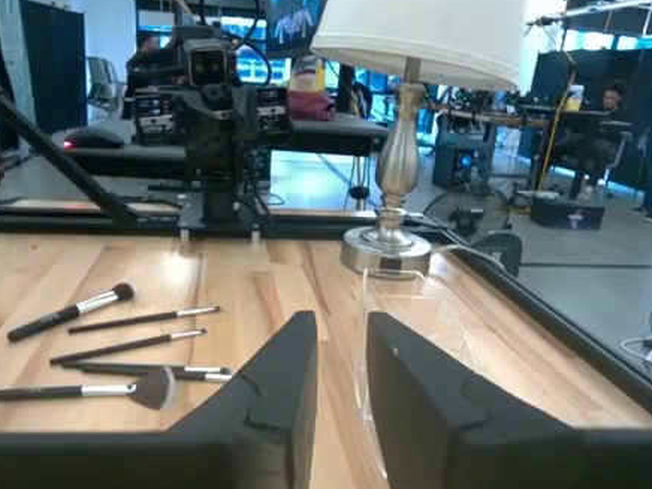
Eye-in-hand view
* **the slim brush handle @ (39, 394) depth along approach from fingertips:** 212 mm.
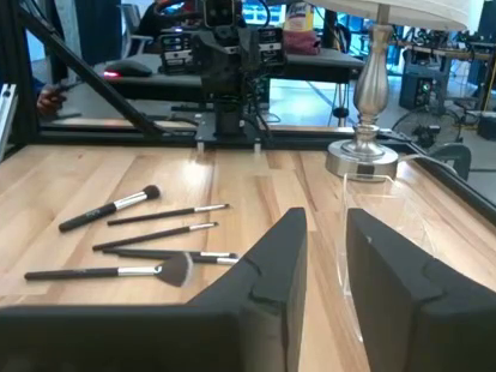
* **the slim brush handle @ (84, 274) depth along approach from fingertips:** 212 mm.
